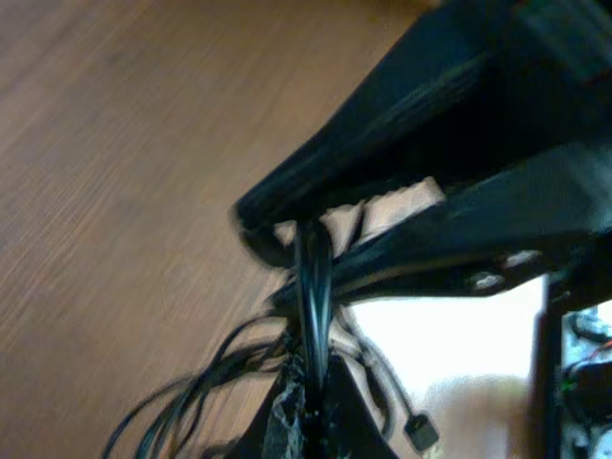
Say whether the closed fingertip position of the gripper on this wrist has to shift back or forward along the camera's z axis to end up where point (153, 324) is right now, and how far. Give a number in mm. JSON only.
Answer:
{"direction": "forward", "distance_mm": 263}

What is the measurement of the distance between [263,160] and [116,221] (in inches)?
6.36

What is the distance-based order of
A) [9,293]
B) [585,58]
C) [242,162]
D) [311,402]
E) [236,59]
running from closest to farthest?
[311,402] < [585,58] < [9,293] < [242,162] < [236,59]

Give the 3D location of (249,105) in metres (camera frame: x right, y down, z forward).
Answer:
(-0.065, -0.144, 0.484)

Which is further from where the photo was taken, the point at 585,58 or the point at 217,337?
the point at 217,337

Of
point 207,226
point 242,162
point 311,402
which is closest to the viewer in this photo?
point 311,402

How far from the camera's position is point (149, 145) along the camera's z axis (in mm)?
427

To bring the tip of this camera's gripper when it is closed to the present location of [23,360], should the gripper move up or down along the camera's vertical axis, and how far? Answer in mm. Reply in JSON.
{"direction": "down", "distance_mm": 66}

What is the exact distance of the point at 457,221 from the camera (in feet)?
0.301

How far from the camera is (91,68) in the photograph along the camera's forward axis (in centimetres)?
44.4

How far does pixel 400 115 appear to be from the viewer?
0.339 ft

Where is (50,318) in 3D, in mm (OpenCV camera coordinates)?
(-205, 71, 339)

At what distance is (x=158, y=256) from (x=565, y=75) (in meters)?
0.355

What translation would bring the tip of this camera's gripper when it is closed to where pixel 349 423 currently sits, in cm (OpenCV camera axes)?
(0.4, -0.4, -3.2)

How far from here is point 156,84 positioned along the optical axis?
46.0cm

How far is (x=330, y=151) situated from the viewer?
0.349 feet

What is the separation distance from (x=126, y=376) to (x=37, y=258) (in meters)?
0.126

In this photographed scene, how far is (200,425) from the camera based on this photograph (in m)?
0.337

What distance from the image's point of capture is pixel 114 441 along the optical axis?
0.316 meters

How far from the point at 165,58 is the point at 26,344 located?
1.076 ft

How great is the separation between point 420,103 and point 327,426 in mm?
78

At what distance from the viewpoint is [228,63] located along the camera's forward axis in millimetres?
502

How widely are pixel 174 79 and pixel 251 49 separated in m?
0.113

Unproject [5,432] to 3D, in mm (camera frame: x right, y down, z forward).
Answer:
(-213, 145, 301)

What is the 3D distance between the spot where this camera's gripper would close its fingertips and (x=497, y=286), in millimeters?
65

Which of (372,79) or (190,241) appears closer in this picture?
(372,79)
